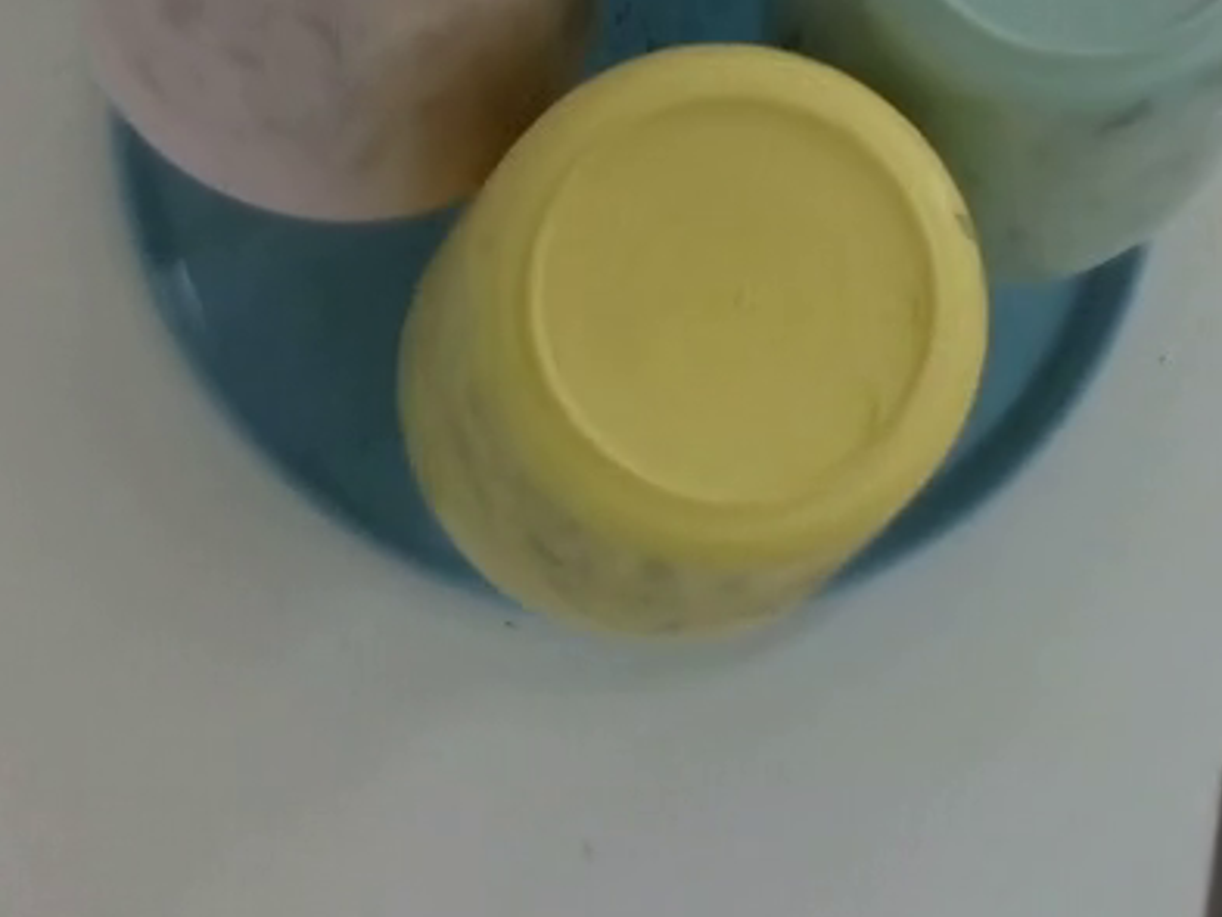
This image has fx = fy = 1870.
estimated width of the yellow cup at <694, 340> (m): 0.08
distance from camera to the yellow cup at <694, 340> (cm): 21
